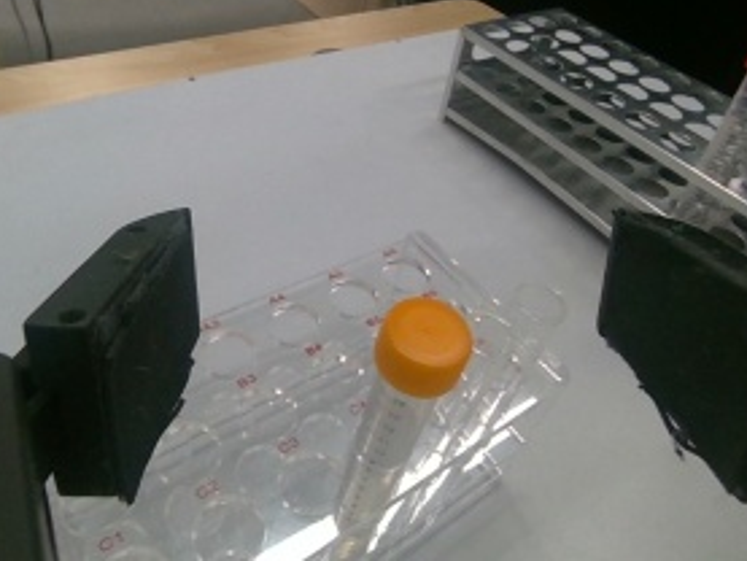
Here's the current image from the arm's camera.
Question: In the real world, how wide is the orange cap at pixel 424,333, in cm? Digits only.
Answer: 1.9

